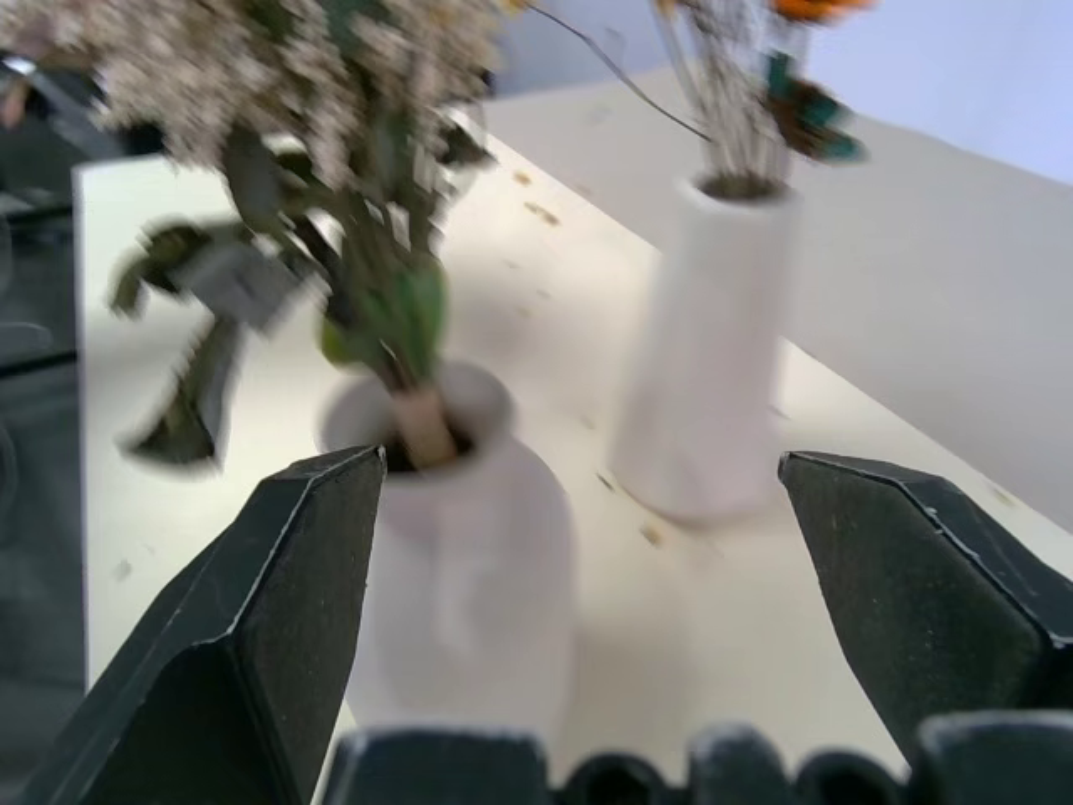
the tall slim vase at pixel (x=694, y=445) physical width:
5.9 cm
